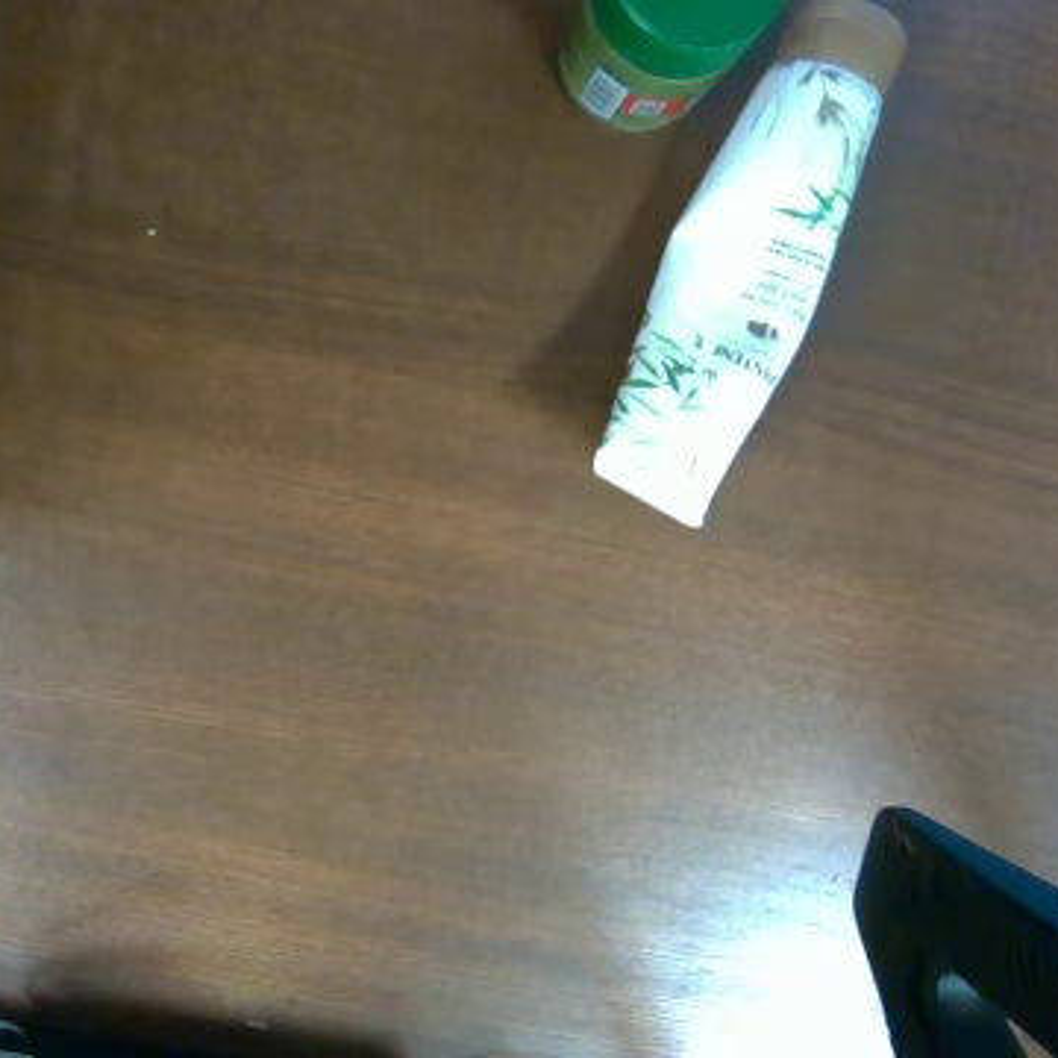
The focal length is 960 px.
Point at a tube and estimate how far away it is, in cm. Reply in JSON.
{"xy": [750, 254], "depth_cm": 38.9}
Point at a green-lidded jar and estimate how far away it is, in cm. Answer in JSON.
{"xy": [650, 48], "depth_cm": 34.4}
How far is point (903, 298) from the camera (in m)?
0.43
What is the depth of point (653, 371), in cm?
39.3
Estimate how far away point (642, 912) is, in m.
0.43
